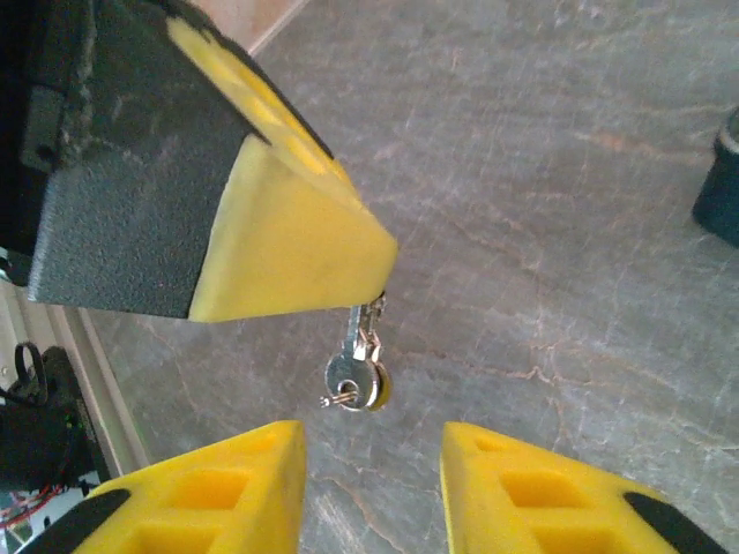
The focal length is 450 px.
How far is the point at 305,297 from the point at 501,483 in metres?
0.05

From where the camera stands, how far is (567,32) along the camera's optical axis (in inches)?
13.72

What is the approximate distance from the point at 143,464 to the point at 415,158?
317 millimetres

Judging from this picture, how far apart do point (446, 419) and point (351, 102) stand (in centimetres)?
28.9

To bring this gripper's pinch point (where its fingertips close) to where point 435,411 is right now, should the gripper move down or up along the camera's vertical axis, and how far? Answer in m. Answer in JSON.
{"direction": "down", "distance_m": 0.049}

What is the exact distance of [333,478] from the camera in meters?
0.28

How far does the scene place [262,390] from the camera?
0.33 meters

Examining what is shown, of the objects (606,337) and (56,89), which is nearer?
(56,89)

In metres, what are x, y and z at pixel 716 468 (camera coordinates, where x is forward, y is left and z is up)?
(0.213, -0.163, -0.093)

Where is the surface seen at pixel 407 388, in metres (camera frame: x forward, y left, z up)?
(0.287, -0.021, -0.073)

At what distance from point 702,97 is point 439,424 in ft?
0.87

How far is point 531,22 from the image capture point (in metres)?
0.37

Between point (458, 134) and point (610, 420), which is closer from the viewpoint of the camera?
point (610, 420)

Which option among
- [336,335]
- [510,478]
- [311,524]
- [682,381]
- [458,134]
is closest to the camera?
[510,478]

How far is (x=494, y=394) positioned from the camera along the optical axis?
26.5 centimetres

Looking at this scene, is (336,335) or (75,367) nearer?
(336,335)

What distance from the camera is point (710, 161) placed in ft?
0.88

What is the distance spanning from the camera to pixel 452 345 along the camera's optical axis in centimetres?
28.7

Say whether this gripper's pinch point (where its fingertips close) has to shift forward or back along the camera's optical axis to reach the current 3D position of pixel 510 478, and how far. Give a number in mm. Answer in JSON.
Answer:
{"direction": "back", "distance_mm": 24}

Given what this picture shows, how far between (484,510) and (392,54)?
425 millimetres

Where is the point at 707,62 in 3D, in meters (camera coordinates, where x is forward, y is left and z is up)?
(0.294, -0.219, 0.139)

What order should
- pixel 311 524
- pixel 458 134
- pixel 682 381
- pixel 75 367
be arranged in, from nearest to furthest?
pixel 682 381, pixel 311 524, pixel 458 134, pixel 75 367

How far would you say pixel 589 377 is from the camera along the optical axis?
24.9 cm

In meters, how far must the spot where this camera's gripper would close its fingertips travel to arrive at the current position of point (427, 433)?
0.19

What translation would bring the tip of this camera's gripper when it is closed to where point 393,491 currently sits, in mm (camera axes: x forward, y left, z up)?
(172, -11, -94)

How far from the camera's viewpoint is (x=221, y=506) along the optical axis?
2.84 inches

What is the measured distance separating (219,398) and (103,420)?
0.388 ft
